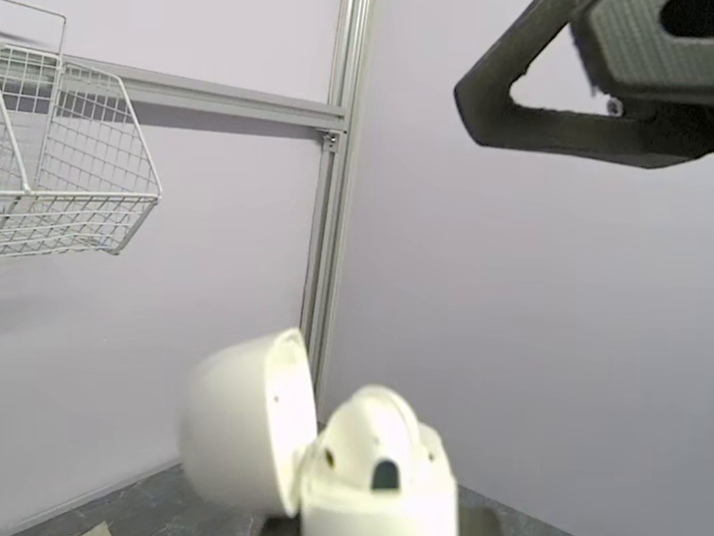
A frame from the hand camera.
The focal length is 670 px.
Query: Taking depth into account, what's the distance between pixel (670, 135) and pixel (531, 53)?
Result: approx. 44 mm
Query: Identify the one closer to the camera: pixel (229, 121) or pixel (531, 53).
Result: pixel (531, 53)
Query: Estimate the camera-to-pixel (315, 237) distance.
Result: approx. 969 mm
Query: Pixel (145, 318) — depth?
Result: approx. 746 mm
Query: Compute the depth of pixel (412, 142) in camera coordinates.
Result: approx. 903 mm
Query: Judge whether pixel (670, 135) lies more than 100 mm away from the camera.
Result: yes
